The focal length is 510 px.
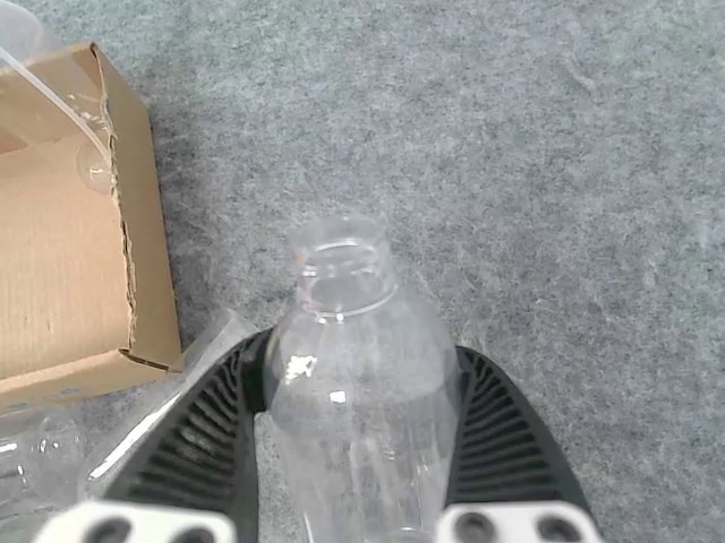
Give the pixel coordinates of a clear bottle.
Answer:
(352, 386)

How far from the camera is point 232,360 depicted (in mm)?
122

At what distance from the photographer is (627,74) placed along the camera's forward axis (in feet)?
0.92

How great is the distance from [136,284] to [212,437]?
147mm

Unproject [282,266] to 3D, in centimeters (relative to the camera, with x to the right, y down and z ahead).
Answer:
(-4.6, -0.3, 25.9)

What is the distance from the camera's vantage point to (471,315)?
24.3 cm

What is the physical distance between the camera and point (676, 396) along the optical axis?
0.738 ft

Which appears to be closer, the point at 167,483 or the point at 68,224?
the point at 167,483

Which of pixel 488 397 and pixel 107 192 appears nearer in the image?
pixel 488 397

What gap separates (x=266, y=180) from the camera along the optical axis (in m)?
0.28

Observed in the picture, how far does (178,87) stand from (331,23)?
0.10 m

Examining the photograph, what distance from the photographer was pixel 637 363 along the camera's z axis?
9.08 inches

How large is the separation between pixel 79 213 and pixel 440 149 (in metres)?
0.20

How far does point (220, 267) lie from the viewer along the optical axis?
0.26 m

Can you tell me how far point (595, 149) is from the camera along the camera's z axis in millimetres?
267

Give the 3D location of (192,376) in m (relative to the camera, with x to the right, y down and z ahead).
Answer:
(-0.086, 0.049, 0.242)

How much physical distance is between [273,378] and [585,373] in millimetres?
161

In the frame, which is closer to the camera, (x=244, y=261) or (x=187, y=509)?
(x=187, y=509)
